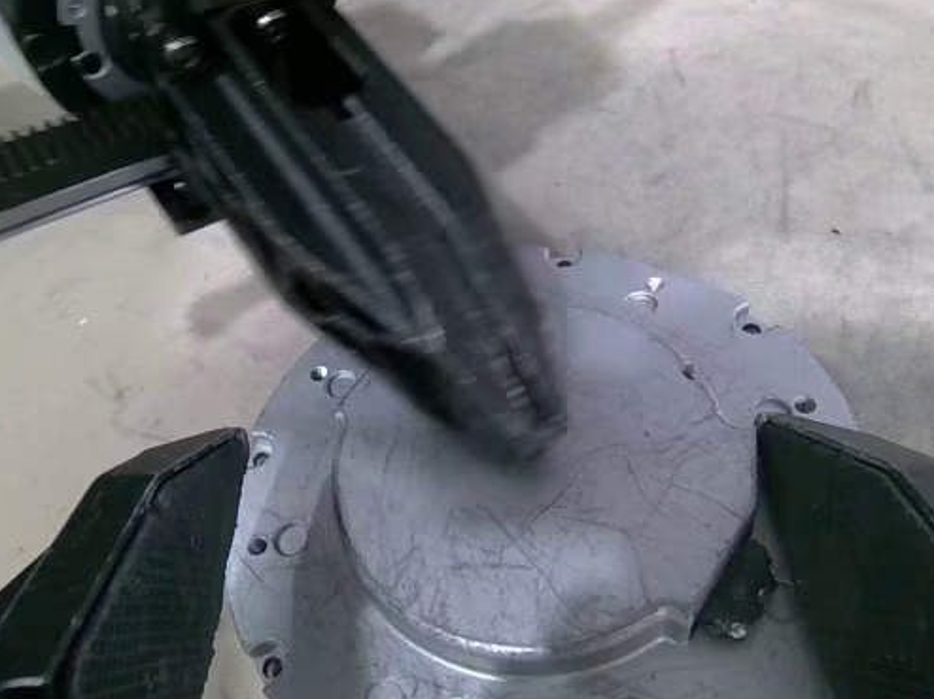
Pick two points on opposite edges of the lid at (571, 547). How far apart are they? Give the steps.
True size ≈ 7.2 cm
Endpoints: (239, 521), (783, 565)
Size in the image = √((783 − 239)² + (565 − 521)²) = 546 px
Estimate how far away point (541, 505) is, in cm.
9.5
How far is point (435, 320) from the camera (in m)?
0.098
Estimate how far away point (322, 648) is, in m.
0.094
